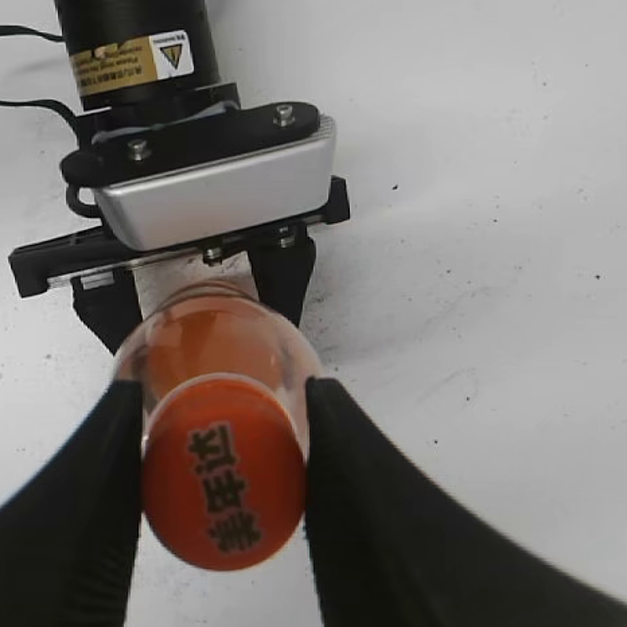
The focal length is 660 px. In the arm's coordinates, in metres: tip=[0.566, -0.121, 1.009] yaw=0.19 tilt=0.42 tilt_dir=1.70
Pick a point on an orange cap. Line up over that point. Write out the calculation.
Orange cap: at (222, 471)
Going straight down, the gripper lands at: (227, 437)
Gap right in the image ≈ -0.001 m
Gap up in the image ≈ -0.002 m
Image right, in the arm's axes = (cos(yaw), sin(yaw)) = (cos(0.19), sin(0.19)) = (0.982, 0.189)
Image up, in the arm's axes = (-sin(yaw), cos(yaw)) = (-0.189, 0.982)
Move = gap right × image right + gap up × image up = -0.001 × (0.982, 0.189) + (-0.002) × (-0.189, 0.982) = (-0.001, -0.002) m
Goal = tip + move = (0.566, -0.121) + (-0.001, -0.002) = (0.565, -0.123) m
Distance to move = √((-0.001)² + (-0.002)²) = 0.002 m
Lined up to begin with (within 0.02 m)? 0.002 < 0.02, so yes
